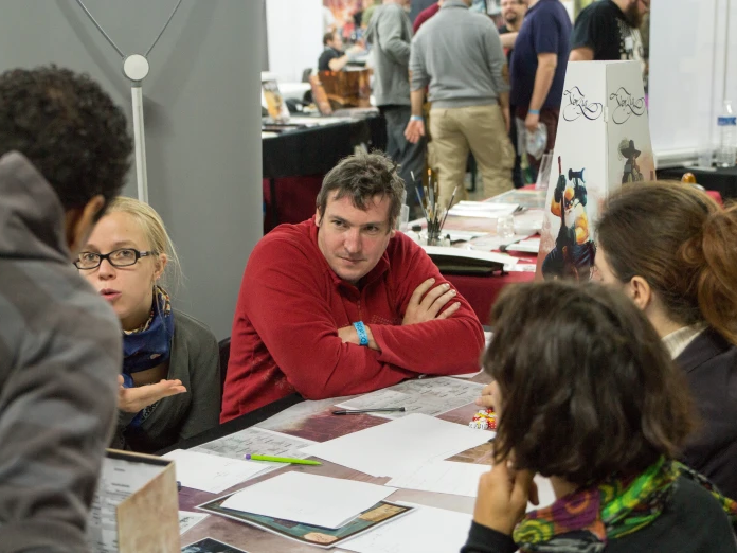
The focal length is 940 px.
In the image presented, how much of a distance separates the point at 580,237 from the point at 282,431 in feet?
3.09

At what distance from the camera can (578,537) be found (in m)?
1.07

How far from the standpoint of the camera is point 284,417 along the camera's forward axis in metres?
2.00

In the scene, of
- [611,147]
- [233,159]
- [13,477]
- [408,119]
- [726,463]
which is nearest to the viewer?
[13,477]

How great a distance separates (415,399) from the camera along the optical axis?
2124 millimetres

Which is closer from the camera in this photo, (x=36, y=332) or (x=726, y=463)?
(x=36, y=332)

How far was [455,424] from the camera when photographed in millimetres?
1944

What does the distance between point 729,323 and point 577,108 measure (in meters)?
0.91

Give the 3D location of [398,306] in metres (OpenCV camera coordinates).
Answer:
(0.08, 0.08, 2.49)

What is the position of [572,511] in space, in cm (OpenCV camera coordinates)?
(24, 27, 109)

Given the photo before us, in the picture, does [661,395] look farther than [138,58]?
No

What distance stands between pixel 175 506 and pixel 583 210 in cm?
148

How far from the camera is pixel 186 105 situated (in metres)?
2.77

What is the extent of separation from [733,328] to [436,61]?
15.6 ft

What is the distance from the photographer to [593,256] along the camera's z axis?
2354 mm

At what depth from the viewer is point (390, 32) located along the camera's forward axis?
694 centimetres

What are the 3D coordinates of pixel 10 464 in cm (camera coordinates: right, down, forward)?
(-30, 15, 78)

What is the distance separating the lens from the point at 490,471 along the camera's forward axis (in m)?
1.20

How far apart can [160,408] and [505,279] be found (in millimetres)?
1339

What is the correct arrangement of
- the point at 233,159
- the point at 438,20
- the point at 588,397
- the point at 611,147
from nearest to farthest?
the point at 588,397 → the point at 611,147 → the point at 233,159 → the point at 438,20

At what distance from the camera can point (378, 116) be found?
24.4ft

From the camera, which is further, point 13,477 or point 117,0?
point 117,0

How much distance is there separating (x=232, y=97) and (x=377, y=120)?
4592mm
